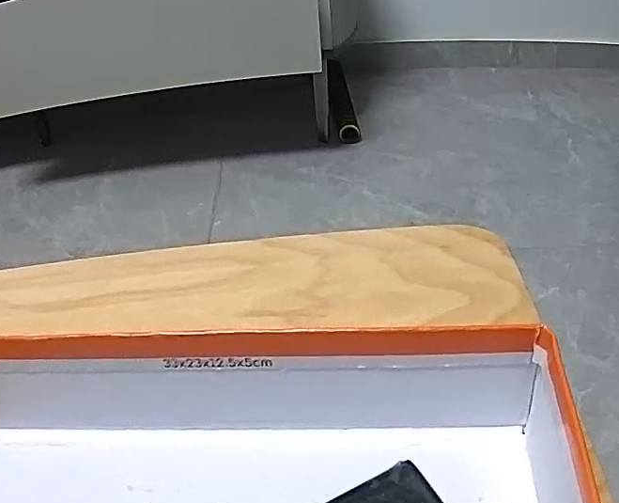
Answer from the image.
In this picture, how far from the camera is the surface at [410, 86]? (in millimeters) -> Looks like 1550 mm.
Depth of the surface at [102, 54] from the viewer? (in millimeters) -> That's 1107 mm.
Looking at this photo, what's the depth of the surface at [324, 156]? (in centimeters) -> It's roughly 129.6 cm from the lens.
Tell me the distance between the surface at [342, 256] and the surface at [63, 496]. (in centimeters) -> Looks like 18.5 cm.
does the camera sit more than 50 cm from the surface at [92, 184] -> yes
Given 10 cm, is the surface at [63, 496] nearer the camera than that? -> no
